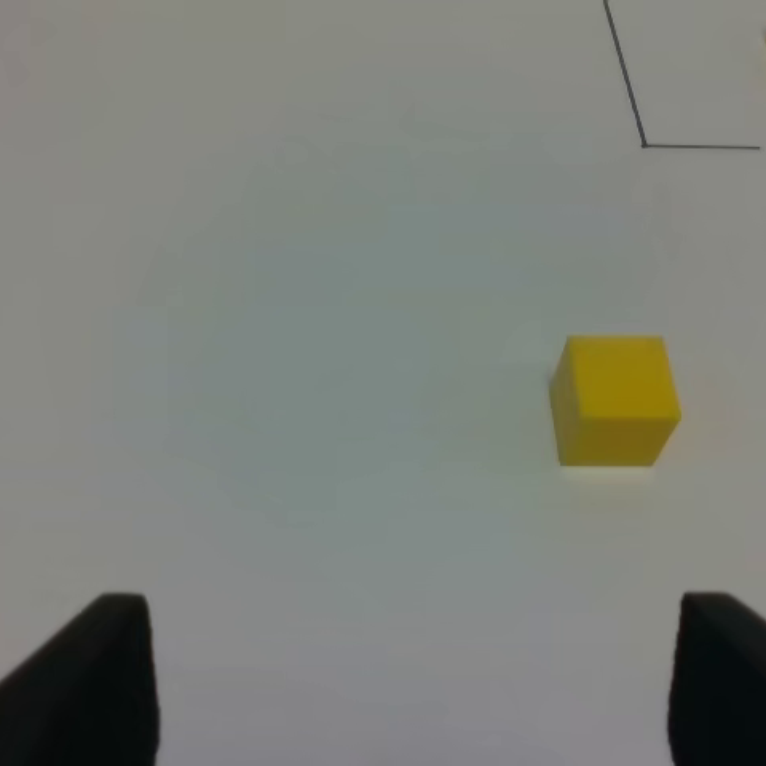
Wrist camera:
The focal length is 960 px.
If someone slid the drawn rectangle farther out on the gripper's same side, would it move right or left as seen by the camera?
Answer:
right
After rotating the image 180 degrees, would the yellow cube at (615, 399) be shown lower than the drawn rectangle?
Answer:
no
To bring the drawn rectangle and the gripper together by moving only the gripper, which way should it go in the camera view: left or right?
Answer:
right
